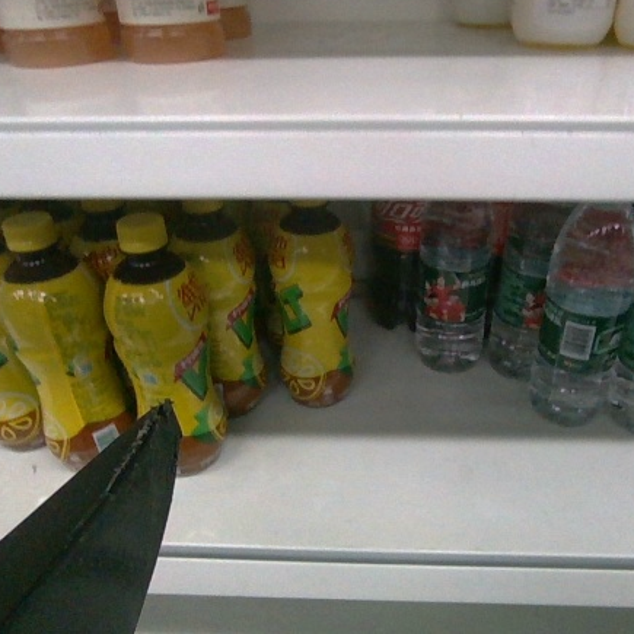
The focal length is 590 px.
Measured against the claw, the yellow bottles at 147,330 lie left.
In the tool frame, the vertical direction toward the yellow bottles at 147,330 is down.
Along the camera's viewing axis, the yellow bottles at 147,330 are 37.4 centimeters out.
